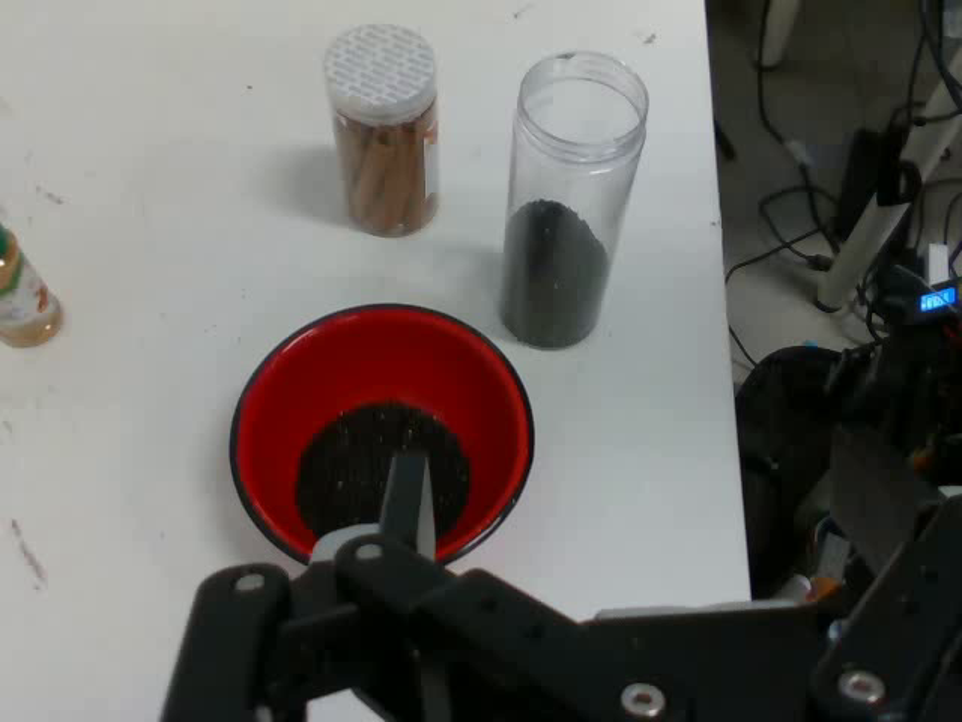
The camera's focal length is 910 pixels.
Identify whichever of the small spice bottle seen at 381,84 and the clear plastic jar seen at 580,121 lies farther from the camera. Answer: the small spice bottle
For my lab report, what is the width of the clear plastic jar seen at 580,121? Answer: 0.059 m
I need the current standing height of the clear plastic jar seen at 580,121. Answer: 0.176 m
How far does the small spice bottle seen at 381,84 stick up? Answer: 0.118 m
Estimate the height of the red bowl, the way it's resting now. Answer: 0.061 m
